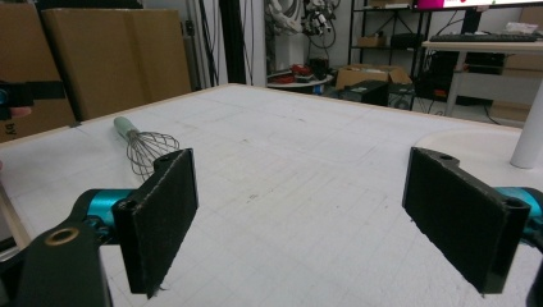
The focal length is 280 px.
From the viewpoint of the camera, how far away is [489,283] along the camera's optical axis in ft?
0.224

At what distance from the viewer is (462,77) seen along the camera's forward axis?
1602 millimetres

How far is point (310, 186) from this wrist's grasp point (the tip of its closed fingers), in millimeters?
189

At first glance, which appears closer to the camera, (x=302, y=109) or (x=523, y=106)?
(x=302, y=109)

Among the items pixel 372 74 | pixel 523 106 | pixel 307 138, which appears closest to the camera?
pixel 307 138

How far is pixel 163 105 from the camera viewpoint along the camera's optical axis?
60.1 centimetres

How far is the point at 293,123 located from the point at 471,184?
0.401 meters

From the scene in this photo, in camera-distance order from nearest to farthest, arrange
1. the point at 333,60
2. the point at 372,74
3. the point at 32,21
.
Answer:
the point at 32,21 < the point at 372,74 < the point at 333,60

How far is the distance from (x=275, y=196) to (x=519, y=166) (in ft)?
0.845

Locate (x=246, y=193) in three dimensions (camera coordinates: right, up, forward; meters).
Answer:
(-0.025, -0.041, 0.289)

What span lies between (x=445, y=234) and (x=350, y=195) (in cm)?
19.8

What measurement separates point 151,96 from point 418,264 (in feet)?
6.707

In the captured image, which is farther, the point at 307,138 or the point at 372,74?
the point at 372,74

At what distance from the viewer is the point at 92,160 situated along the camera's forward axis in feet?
1.236

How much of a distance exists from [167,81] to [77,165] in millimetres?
1792

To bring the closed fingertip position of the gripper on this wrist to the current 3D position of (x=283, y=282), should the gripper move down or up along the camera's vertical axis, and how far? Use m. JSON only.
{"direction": "down", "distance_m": 0.081}

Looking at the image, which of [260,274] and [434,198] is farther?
[260,274]

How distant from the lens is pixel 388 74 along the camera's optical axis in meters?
2.497

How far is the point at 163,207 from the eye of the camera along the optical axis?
75mm

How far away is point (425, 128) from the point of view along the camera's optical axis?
0.422 metres

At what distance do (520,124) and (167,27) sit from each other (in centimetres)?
255.0

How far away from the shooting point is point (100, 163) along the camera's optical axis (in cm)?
36.8

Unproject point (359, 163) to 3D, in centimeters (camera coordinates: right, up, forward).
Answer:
(10.7, -1.1, 33.5)

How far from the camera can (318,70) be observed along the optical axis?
321.3 centimetres

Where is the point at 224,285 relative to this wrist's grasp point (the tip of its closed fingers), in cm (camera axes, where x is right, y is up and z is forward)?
(-4.1, -8.3, 7.9)

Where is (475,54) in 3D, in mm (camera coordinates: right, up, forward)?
(1612, 785, 2166)

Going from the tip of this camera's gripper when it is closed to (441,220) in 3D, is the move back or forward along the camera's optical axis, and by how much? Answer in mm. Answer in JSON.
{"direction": "back", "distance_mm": 28}
